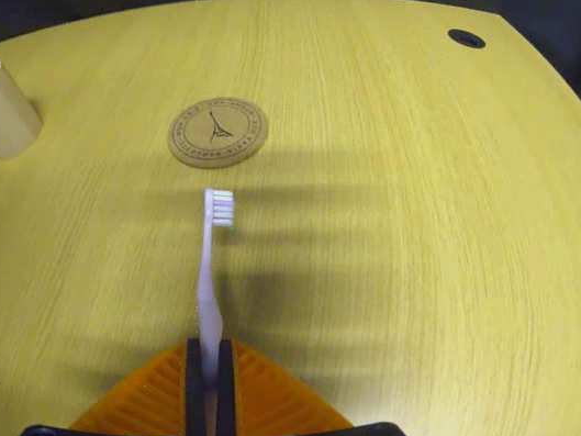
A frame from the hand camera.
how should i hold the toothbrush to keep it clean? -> hold it by the handle and keep your fingers off the bristles.
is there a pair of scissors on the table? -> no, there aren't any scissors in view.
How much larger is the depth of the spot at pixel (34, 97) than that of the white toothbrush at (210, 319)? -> 8.3 inches
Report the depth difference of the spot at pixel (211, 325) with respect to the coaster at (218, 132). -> -6.7 inches
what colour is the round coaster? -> it's a light brown, cork-like colour with dark printing.
